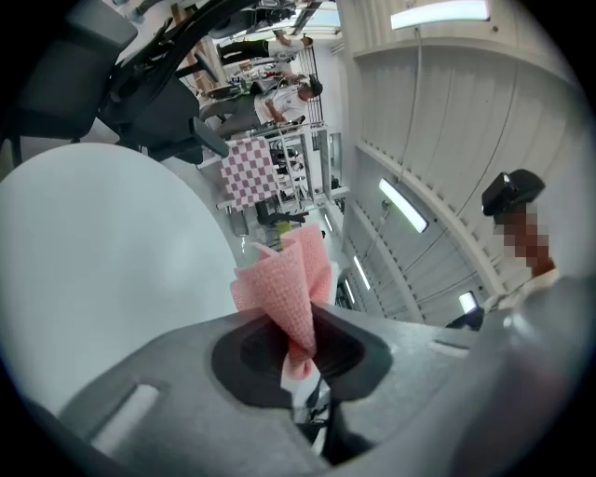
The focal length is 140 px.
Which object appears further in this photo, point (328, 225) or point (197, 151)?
point (328, 225)

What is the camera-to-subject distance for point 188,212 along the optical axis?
0.241 meters

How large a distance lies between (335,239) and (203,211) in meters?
4.896

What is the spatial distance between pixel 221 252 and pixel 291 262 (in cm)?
32.2

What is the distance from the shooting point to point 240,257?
1.843 meters

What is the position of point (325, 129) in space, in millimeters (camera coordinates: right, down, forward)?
(520, -1973, 2259)

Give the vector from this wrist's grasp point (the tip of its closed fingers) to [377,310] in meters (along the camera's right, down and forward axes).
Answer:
(2.673, 2.488, 3.923)

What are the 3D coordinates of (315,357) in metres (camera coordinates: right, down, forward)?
(0.013, 0.088, 0.083)

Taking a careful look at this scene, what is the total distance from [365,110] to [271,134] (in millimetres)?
2101

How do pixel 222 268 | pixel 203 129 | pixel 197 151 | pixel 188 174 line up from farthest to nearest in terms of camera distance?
pixel 188 174 > pixel 197 151 > pixel 203 129 > pixel 222 268

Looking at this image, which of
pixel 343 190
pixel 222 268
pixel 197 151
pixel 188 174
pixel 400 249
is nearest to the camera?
pixel 222 268

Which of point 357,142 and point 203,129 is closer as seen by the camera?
point 203,129

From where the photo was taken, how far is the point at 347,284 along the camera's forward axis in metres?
4.799

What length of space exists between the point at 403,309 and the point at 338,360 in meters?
4.217

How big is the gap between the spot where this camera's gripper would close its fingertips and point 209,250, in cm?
27.2

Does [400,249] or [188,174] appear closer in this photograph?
[188,174]

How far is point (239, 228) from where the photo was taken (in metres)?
2.001

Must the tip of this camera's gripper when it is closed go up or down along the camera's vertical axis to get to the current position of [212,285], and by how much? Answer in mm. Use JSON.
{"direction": "down", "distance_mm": 55}

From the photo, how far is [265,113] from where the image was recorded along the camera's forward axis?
1.147m

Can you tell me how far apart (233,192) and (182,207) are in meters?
1.332

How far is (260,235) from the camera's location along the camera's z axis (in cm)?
296.1

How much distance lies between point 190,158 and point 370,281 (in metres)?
5.119

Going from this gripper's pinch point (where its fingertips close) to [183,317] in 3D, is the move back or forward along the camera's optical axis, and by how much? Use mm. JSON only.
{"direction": "forward", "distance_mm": 59}

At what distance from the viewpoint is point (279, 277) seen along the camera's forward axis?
0.068m

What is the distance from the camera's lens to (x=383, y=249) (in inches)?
126.12

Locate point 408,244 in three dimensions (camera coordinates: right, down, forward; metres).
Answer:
(2.245, 0.192, 2.433)

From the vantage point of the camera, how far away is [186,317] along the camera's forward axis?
0.174m
